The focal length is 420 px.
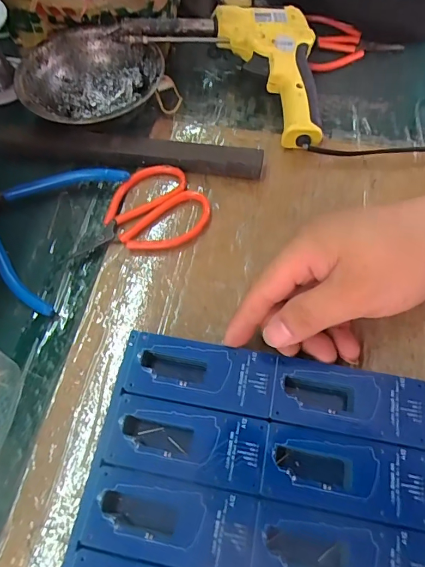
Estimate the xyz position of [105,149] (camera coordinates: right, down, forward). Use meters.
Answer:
(-0.089, -0.113, 0.354)

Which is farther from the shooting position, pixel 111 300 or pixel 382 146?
pixel 382 146

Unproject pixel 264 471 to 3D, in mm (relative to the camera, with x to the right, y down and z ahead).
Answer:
(29, 105, 236)

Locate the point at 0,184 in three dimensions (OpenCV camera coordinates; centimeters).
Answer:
(-20.0, -9.3, 39.8)

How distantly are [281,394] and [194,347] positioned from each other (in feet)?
0.201

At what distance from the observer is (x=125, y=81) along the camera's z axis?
1.221 ft

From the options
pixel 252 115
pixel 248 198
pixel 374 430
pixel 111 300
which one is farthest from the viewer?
pixel 252 115

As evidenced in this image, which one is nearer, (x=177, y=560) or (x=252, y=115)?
(x=177, y=560)

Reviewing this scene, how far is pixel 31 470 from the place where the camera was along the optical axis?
10.15 inches

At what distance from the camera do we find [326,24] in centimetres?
43.4

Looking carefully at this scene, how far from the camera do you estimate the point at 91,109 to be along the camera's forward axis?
0.373 metres

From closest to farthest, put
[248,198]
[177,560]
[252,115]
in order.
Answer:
[177,560] → [248,198] → [252,115]

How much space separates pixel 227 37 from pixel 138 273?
23.5cm

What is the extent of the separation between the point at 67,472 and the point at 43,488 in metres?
0.016

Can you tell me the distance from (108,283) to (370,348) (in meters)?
0.192

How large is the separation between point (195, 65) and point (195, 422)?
1.135 ft

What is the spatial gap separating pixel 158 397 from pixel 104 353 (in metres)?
0.055

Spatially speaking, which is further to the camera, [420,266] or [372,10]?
[372,10]

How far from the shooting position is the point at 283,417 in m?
0.249

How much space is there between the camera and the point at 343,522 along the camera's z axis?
0.223 meters

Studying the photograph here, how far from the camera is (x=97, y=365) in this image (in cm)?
28.4

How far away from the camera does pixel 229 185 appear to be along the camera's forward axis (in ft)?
1.147

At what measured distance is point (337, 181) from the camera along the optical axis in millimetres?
353
